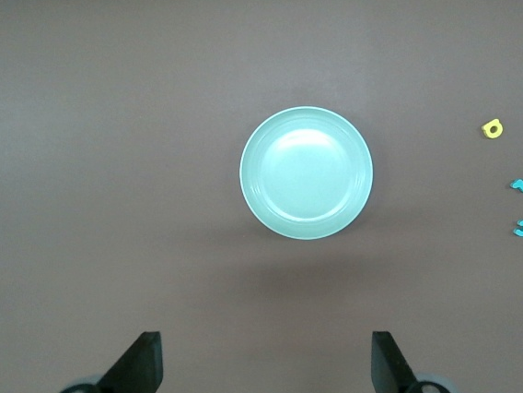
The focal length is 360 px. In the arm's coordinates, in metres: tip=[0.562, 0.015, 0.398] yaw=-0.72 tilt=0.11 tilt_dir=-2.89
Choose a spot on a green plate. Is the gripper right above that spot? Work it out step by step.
Green plate: pixel (307, 168)
Going straight down, the gripper lands at: (300, 197)
Offset right in the image ≈ 0.011 m
Offset up in the image ≈ 0.045 m
Image right, in the arm's axes = (cos(yaw), sin(yaw)) = (cos(-0.72), sin(-0.72)) = (0.752, -0.659)
Image up, in the arm's axes = (-sin(yaw), cos(yaw)) = (0.659, 0.752)
Move = offset right × image right + offset up × image up = 0.011 × (0.752, -0.659) + 0.045 × (0.659, 0.752) = (0.038, 0.027) m
Target = tip + move = (0.562, 0.015) + (0.038, 0.027) = (0.600, 0.042) m
Length of the move = √(0.038² + 0.027²) = 0.047 m
Lined up (within 0.02 m)? 0.047 ≥ 0.02, so no
